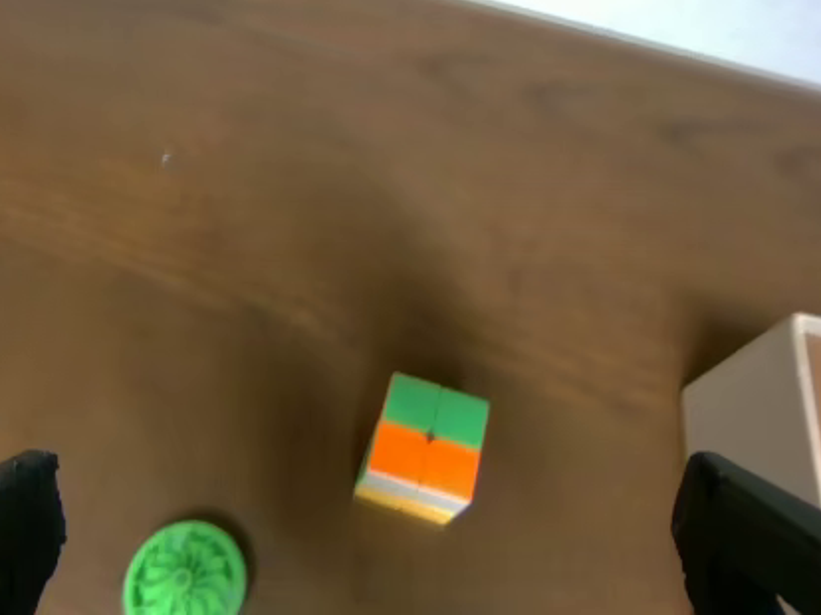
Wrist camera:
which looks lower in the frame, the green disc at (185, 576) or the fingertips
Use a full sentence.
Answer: The green disc at (185, 576) is lower in the frame.
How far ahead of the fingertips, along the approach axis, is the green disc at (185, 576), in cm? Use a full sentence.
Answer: The along-axis distance from the fingertips to the green disc at (185, 576) works out to 11.8 cm.
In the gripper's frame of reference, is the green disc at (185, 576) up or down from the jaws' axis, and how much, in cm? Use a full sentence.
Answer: In the gripper's own frame, the green disc at (185, 576)'s up/down displacement from the approach line is 17.4 cm down.
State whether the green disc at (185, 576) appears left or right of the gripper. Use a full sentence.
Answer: For alignment with the green disc at (185, 576), the direction of travel is left.
